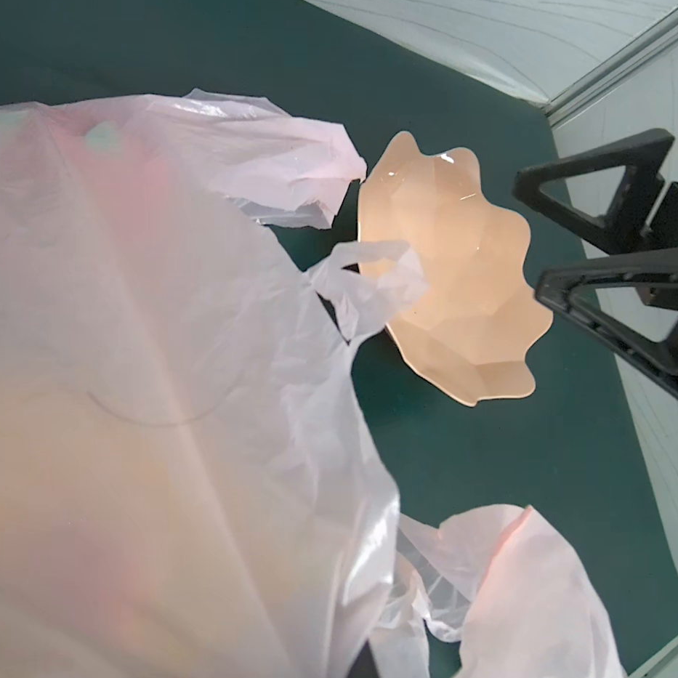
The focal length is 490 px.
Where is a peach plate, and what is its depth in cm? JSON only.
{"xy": [473, 325], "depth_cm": 51.7}
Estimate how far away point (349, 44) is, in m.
0.531
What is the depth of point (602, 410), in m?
0.634
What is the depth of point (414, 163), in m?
0.467
